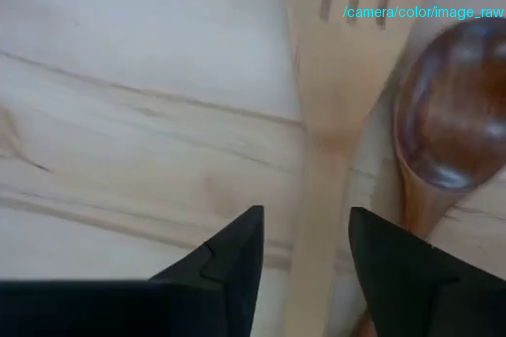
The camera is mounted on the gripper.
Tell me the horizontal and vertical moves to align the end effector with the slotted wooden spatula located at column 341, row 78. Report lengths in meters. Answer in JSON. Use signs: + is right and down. {"right_m": 0.018, "down_m": -0.043}
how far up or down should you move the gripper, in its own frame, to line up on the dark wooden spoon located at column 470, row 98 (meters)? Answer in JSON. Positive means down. {"down_m": -0.038}
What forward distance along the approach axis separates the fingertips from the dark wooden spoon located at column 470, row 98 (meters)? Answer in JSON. {"value_m": 0.028}
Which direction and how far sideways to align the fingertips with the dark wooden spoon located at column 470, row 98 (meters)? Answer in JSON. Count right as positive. {"right_m": 0.065}
